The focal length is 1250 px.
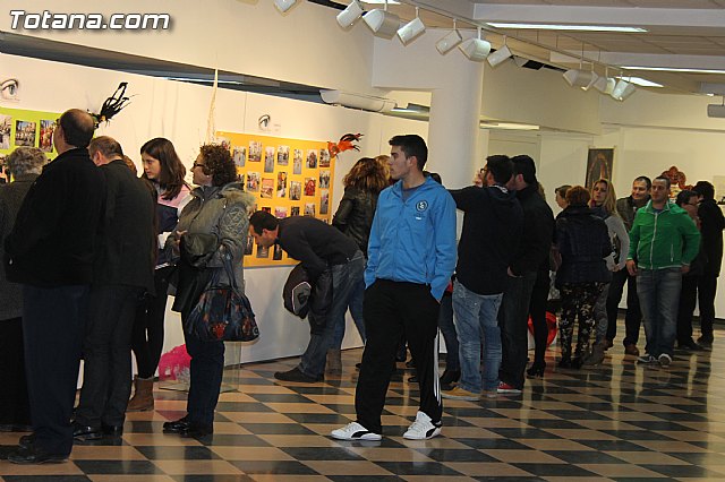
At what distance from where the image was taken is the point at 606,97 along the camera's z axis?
17.2m

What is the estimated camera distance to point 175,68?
9.80 meters

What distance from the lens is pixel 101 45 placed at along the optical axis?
808cm

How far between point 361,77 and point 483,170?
1.49m

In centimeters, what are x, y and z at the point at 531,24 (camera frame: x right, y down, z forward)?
(146, -187, 1077)

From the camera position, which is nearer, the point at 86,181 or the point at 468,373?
the point at 86,181

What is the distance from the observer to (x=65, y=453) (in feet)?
19.1

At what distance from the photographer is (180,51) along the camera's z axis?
8.73 meters

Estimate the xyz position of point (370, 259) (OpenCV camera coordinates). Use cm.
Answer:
(5, 11, 708)

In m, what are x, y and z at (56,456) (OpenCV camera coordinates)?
(-1.42, 1.00, 5.78)

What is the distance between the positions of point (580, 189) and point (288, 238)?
3156 mm

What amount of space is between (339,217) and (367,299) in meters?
2.61

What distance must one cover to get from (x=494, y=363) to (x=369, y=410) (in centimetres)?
206

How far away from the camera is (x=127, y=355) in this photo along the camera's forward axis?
6.49 metres

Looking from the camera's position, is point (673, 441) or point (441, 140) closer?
point (673, 441)

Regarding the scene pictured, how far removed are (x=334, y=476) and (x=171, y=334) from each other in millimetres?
3039

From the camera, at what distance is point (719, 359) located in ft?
41.8

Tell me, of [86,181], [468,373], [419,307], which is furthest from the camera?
[468,373]

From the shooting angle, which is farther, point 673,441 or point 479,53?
point 479,53

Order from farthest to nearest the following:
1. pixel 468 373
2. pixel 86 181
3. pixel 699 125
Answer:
pixel 699 125 → pixel 468 373 → pixel 86 181

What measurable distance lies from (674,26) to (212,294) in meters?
5.60

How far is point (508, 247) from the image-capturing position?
27.9ft

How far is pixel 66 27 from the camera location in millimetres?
7797
